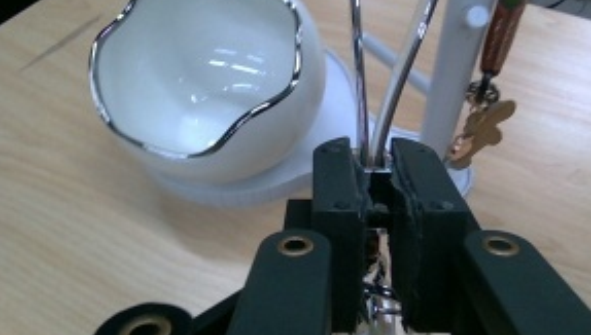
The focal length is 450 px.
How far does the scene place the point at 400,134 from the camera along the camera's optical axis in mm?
307

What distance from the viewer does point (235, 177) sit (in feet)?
0.83

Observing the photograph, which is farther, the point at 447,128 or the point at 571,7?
the point at 571,7

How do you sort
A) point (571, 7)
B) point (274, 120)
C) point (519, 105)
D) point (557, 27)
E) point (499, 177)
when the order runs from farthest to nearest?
point (571, 7) > point (557, 27) > point (519, 105) > point (499, 177) > point (274, 120)

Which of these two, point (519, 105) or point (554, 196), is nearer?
point (554, 196)

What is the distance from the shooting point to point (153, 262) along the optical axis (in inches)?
10.96

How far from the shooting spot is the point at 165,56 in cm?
30.1

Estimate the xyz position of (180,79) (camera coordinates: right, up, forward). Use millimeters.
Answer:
(-78, 60, 310)

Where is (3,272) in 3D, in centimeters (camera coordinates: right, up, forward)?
(-17.3, -6.2, 28.3)

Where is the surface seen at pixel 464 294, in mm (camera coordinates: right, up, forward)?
(29, -22, 74)

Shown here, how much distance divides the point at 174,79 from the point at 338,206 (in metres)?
0.26

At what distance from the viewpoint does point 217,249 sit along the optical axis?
0.28m

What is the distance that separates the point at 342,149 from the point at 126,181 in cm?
24.7

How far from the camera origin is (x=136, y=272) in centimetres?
27.5

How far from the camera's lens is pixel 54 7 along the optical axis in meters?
0.45

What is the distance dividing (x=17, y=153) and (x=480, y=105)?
1.046 ft

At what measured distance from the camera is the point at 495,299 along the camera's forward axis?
6.0 cm

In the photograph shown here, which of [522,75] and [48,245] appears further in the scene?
[522,75]

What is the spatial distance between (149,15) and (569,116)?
0.30m

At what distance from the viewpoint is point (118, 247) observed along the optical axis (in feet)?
0.94

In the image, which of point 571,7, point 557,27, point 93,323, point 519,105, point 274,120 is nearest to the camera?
point 274,120

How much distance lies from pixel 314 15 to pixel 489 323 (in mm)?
390

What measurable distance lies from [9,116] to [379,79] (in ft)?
0.95
